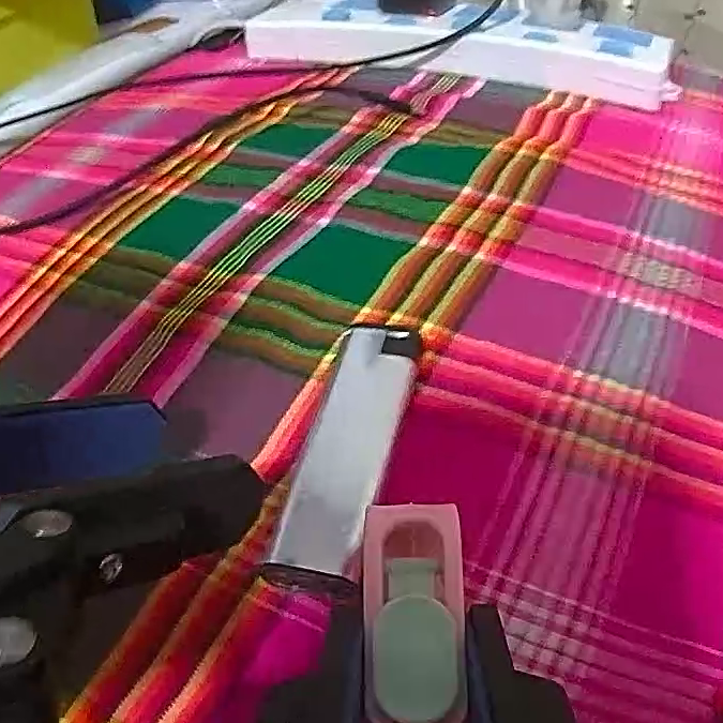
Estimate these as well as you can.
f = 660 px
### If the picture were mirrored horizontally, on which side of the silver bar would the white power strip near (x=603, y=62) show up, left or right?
left

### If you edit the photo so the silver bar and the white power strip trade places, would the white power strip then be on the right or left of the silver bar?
left

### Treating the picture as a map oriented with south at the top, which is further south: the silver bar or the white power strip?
the white power strip

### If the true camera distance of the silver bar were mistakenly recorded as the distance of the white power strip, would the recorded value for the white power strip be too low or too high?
too low

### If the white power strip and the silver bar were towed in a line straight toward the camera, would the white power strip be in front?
no

